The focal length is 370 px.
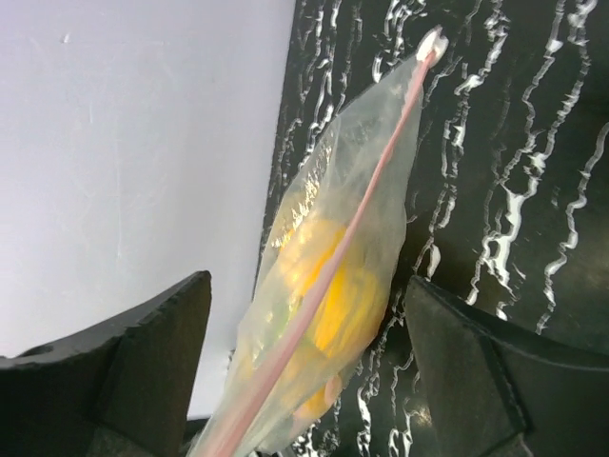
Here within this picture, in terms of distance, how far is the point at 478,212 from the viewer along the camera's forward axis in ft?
0.89

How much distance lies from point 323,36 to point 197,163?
0.897 feet

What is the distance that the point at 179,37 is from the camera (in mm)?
517

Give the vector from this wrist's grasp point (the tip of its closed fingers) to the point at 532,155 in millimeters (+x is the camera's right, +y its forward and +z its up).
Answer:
(146, 88, 69)

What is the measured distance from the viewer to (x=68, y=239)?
0.55m

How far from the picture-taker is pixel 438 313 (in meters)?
0.10

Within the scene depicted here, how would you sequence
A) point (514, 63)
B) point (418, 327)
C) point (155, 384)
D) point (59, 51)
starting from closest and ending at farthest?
point (155, 384) → point (418, 327) → point (514, 63) → point (59, 51)

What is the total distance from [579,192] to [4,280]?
0.68 meters

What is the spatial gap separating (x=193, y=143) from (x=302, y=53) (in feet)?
0.70

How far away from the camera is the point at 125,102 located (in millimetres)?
517

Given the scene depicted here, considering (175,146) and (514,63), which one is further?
(175,146)

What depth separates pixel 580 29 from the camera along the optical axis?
213 mm

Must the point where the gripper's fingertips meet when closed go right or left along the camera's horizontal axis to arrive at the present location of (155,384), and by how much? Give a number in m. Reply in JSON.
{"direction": "left", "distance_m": 0.037}

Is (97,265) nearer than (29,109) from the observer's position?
No

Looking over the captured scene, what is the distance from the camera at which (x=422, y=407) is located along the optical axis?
0.32 meters

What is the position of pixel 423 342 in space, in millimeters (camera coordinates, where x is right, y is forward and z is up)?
(37, 120, -35)

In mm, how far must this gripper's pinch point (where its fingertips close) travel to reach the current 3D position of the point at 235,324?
639

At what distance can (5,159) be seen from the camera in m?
0.48

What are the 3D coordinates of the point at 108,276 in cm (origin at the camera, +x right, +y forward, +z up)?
(-32.3, 59.7, -7.1)

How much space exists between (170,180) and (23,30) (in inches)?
9.75

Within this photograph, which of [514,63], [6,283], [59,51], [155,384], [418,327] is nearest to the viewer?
[155,384]

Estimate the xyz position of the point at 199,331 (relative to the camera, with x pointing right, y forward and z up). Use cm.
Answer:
(-3.8, 13.1, -3.5)

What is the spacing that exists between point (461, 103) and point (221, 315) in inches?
23.16

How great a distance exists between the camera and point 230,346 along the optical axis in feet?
2.52

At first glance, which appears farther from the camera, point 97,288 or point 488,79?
point 97,288

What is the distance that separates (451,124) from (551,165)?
8.6cm

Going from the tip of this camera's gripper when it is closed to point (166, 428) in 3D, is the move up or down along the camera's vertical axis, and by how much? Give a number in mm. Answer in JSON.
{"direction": "down", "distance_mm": 34}
